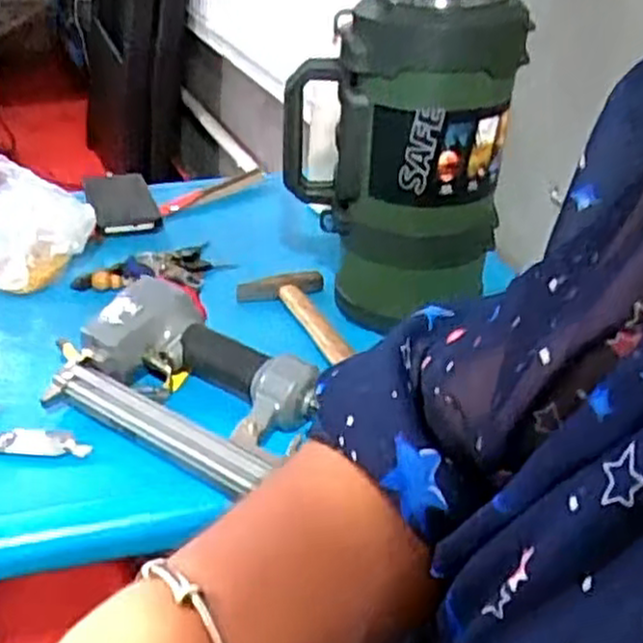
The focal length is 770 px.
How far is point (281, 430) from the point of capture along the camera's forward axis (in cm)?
60.9

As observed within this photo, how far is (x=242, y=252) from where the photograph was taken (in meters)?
0.897

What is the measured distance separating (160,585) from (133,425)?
0.335 meters

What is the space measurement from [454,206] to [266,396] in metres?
0.243

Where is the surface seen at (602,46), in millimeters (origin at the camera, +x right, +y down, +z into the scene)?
(274, -270, 798)

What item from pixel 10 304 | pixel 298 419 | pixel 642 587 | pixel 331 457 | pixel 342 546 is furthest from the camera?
pixel 10 304

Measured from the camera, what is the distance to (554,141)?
2.768 ft

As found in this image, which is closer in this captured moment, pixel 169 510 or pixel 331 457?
pixel 331 457

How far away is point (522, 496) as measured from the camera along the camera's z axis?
24.7 centimetres

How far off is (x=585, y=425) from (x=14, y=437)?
0.459 meters

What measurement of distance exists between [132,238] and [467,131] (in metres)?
0.421

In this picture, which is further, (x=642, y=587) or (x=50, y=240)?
(x=50, y=240)

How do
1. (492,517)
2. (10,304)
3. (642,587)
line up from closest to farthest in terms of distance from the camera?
(642,587)
(492,517)
(10,304)

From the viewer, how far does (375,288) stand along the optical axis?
2.448 ft

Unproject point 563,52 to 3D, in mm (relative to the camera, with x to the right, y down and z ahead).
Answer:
(232, -260, 782)

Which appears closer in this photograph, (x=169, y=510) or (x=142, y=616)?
(x=142, y=616)

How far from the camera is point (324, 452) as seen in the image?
330 millimetres

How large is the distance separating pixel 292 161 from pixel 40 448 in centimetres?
33.9

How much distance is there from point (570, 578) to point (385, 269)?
0.513 meters

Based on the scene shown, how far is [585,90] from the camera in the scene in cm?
82.5

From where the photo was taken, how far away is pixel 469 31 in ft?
2.052

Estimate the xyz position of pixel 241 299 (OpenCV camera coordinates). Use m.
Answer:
(-0.086, -0.023, 0.812)

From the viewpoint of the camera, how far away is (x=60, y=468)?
0.554 m
